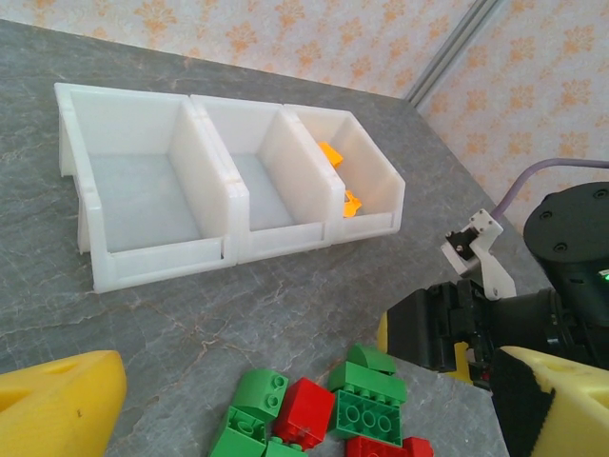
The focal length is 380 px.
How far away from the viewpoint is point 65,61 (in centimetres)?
45.9

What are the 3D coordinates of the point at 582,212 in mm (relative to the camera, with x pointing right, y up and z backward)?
(153, 9, -200)

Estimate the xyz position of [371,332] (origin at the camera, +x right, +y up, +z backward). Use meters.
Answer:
(0.078, -0.112, -0.405)

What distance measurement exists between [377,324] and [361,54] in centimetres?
59.4

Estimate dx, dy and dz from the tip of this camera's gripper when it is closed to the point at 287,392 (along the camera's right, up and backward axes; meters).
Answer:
(-0.011, -0.099, -0.211)

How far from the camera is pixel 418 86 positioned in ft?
3.01

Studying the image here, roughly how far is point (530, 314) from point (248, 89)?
1.707ft

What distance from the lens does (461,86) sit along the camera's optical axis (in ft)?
2.82

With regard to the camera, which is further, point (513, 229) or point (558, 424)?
point (513, 229)

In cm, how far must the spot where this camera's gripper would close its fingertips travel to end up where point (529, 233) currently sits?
18.2

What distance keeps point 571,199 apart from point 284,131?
31.8 cm

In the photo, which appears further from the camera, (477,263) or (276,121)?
(276,121)

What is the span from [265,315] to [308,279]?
7.3 cm

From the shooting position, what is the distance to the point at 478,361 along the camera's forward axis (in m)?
0.25

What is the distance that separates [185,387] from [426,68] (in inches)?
34.63

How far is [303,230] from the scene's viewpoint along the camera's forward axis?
1.281ft

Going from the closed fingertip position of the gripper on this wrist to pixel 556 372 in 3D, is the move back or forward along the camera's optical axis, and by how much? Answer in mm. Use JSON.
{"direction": "back", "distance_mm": 21}

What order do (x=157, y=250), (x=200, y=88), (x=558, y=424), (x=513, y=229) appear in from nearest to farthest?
(x=558, y=424)
(x=157, y=250)
(x=200, y=88)
(x=513, y=229)

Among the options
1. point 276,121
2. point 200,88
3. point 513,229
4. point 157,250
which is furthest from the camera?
point 513,229

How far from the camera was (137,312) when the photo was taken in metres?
0.31

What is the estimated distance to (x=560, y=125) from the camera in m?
0.70

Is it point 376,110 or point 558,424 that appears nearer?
point 558,424

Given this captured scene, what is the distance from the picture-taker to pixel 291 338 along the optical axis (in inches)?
14.08

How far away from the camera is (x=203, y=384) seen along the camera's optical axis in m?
0.30

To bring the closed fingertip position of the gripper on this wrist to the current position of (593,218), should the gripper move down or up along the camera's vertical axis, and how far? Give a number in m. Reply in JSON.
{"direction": "up", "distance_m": 0.040}

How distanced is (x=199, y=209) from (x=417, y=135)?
57.4cm

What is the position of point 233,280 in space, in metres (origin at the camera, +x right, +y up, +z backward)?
(-0.065, -0.050, -0.369)
